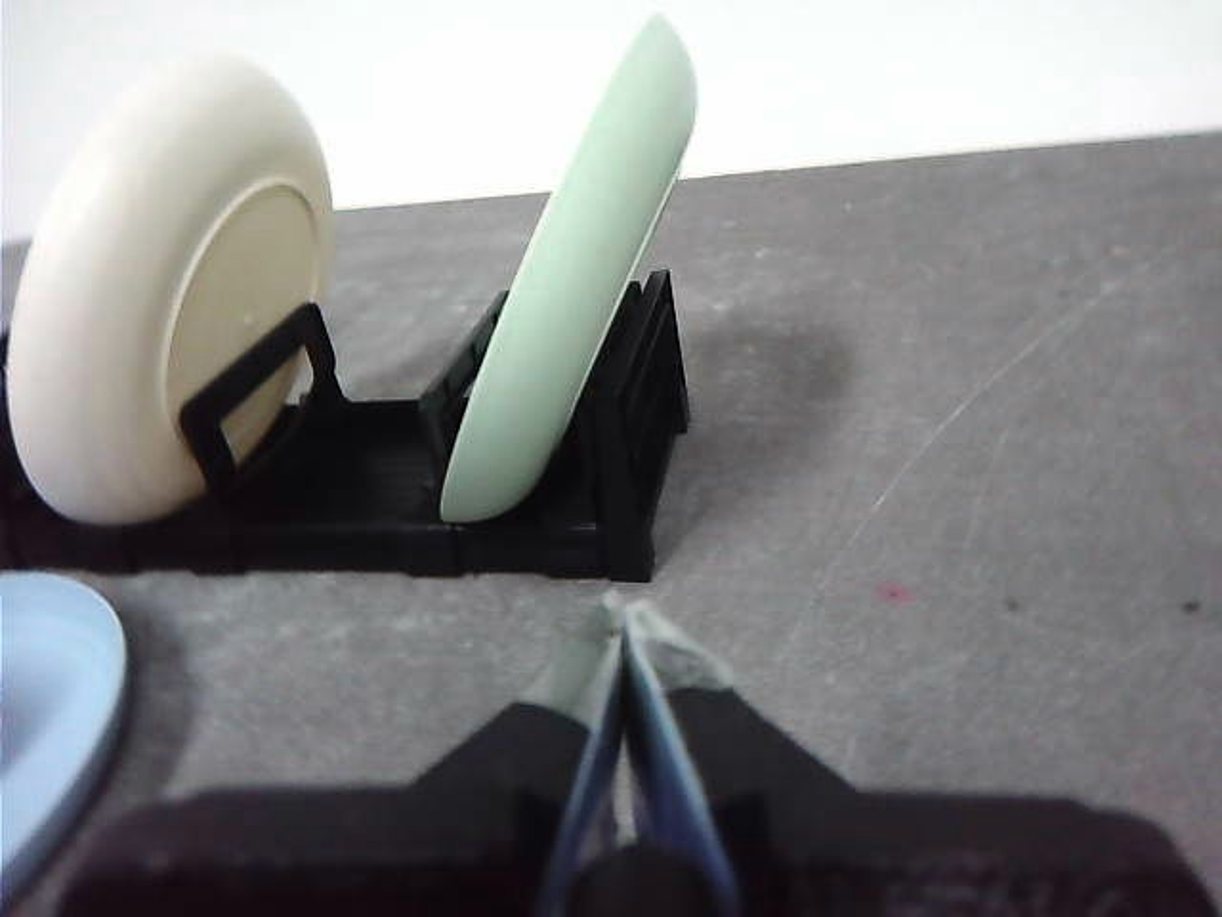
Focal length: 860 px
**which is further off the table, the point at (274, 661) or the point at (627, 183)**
The point at (627, 183) is higher.

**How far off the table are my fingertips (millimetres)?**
The drop is 122 mm.

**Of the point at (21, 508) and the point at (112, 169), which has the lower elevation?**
It's the point at (21, 508).

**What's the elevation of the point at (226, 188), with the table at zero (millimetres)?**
It's 148 mm up.

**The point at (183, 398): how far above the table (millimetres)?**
It's 79 mm up.

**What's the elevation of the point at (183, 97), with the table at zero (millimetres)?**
It's 180 mm up.

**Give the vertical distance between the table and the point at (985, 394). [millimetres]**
It's 0 mm up.

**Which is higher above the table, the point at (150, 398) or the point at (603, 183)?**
The point at (603, 183) is higher.

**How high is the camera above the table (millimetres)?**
It's 216 mm up.

